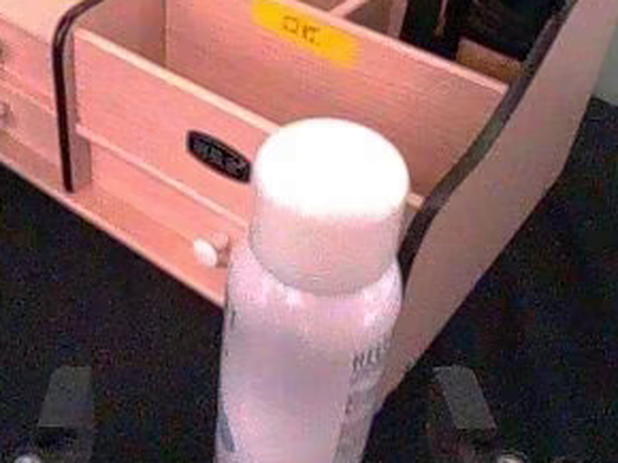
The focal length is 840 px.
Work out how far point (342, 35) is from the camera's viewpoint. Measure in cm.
Roughly 31.8 cm from the viewpoint.
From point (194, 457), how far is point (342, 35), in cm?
That's roughly 16.2 cm.
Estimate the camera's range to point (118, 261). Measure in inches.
Estimated at 14.1 in.
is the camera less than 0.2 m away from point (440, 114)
No
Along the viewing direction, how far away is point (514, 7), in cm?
Depth: 29.7 cm.
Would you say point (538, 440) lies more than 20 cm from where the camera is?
Yes
